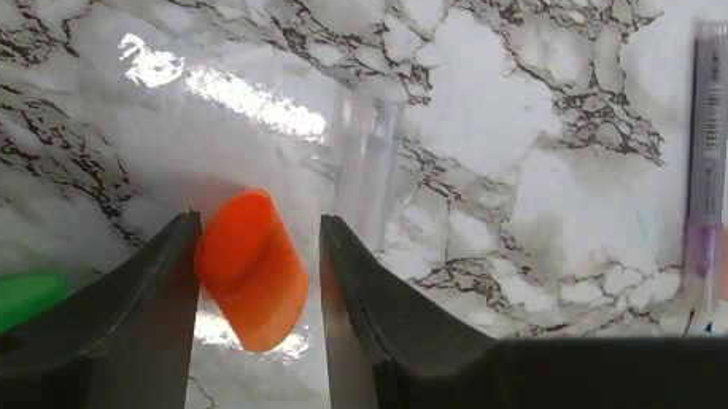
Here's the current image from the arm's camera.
Tell me if the orange cap at (248,266) would slide into a 40 millimetres opening without touching the sides. Reply YES or NO.
Answer: YES
From the camera's point of view, is the orange cap at (248,266) or the pale purple pen at (716,38) farther away?
Answer: The pale purple pen
How big is the orange cap at (248,266) along its longest side? Say it as you would aloud.
Answer: Thirty-four millimetres
